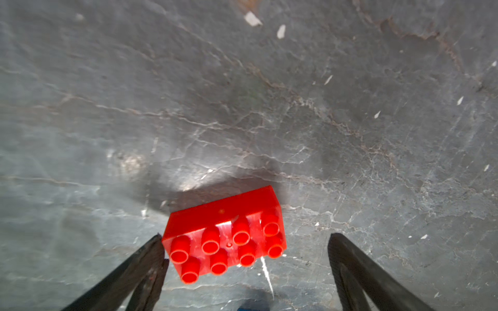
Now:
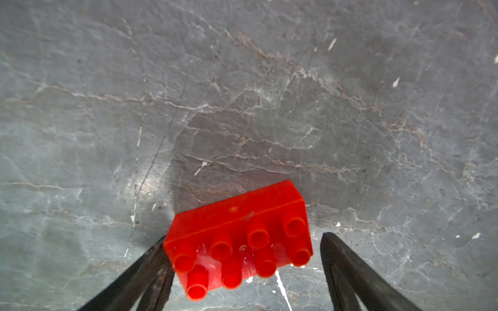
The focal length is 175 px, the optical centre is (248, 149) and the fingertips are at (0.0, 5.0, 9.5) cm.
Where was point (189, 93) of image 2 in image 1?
[202, 112]
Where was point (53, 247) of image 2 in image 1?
[70, 233]
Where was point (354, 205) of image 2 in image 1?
[331, 209]
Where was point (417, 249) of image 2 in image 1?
[377, 245]
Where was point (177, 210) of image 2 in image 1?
[183, 207]
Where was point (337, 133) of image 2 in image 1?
[324, 152]
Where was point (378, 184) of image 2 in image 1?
[353, 194]
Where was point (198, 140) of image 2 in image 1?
[206, 151]
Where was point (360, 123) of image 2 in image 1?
[344, 145]
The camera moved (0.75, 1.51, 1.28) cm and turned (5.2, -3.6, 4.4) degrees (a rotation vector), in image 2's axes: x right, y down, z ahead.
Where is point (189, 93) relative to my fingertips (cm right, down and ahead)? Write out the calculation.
Same point in image 1: (202, 112)
Lens distortion: small
With the camera's turn undone = (202, 112) rotated by (-5.2, 3.6, -4.4) degrees = (212, 132)
Disparity in y = 132 - 93 = 39 px
Pixels from centre = 132 - 149 = -17 px
Depth = (focal length · move down - pixels from centre · move ahead) / disparity = (175 · 1.51 - (-17) · 1.28) / 39 = (264.25 - (-21.76)) / 39 = 286.01 / 39 = 7.3 cm
Right of the camera = (x - centre x) · depth / focal length = (189 - 248) · 7.3 / 175 = -2.5 cm
Down from the camera = (y - centre y) · depth / focal length = (93 - 149) · 7.3 / 175 = -2.3 cm
Offset = (right, down, depth) - fingertips = (-2.5, -2.3, 7.3) - (0.0, 5.0, 9.5) = (-2.5, -7.3, -2.2) cm
Between the fingers? no
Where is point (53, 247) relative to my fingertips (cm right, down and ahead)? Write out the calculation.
Same point in image 1: (70, 233)
Lens distortion: small
With the camera's turn undone = (70, 233) rotated by (-5.2, 3.6, -4.4) degrees = (90, 261)
Disparity in x = 90 - 53 = 37 px
Pixels from centre = 90 - 248 = -158 px
Depth = (focal length · move right - pixels from centre · move ahead) / disparity = (175 · 0.75 - (-158) · 1.28) / 37 = (131.25 - (-202.24)) / 37 = 333.49 / 37 = 9.0 cm
Right of the camera ≈ -10.0 cm
Down from the camera ≈ 4.7 cm
Offset = (right, down, depth) - fingertips = (-10.0, 4.7, 9.0) - (0.0, 5.0, 9.5) = (-10.0, -0.3, -0.5) cm
Between the fingers? no
